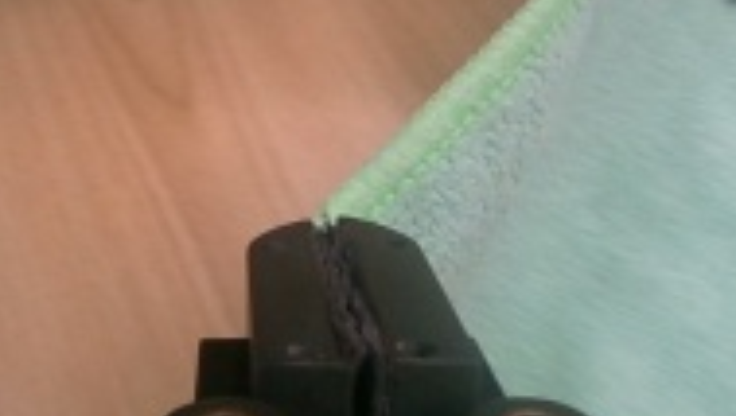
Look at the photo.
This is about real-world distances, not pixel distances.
Q1. How long would a straight line from pixel 262,103 to pixel 566,242 be? A rough figure will do. Don't use digits.
A1. eight centimetres

Q2. Report the depth value at pixel 36,320. A rough figure will do. Don't use digits.
A2. seventeen centimetres

Q3. If I'm looking through this camera, how far away is pixel 243,91? A rough figure will do. Don't use digits.
A3. twenty-one centimetres

Q4. How far is pixel 36,320 located from pixel 356,130? A rough figure will do. Don't use digits.
A4. nine centimetres

Q5. I'm wondering how far pixel 243,91 is from pixel 317,68. A rough figure will do. Don't use digits.
A5. two centimetres

